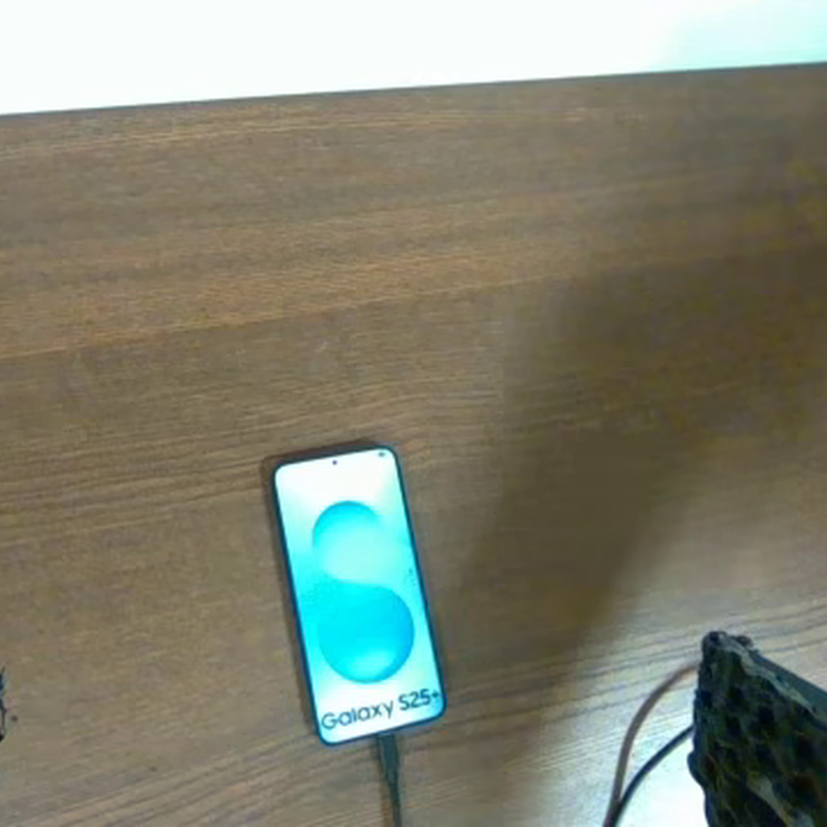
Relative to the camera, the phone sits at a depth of 0.420 m.
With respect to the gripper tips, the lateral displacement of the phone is 0.006 m right.
